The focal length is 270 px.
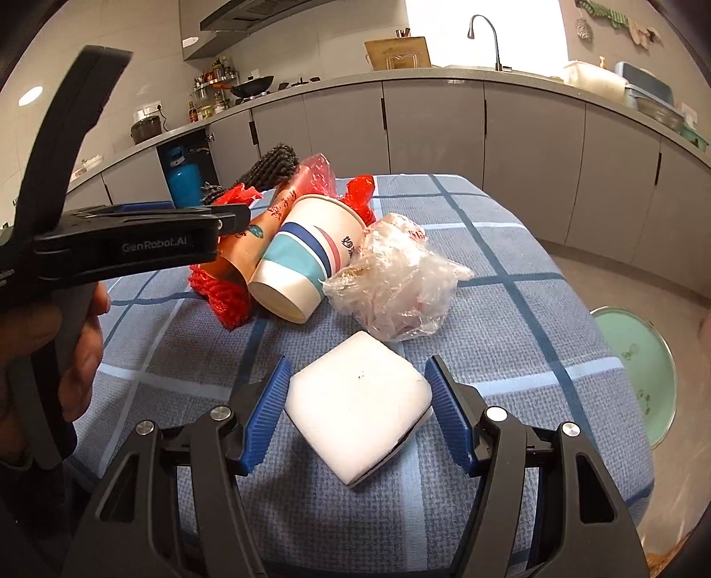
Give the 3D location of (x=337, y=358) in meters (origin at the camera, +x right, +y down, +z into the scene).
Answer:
(-0.009, 0.030, 0.123)

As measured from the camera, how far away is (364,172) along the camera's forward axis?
1.231m

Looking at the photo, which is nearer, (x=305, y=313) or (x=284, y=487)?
(x=284, y=487)

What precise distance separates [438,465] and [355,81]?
1.298 m

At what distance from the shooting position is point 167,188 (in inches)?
52.01

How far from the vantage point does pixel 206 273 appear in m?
0.215

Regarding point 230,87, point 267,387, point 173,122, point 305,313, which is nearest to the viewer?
point 267,387

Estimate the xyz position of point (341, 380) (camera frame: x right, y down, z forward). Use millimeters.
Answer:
(-6, 38, 113)

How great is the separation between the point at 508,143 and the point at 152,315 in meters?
1.181

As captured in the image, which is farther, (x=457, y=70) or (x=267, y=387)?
(x=457, y=70)

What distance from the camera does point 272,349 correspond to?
0.189 m

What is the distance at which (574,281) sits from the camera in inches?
34.60

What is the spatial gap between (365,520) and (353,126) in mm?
1322

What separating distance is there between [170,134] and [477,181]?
173.3 centimetres

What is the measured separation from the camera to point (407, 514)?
0.095m

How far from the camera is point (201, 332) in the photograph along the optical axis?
20.7 cm

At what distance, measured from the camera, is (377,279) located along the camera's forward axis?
6.04 inches
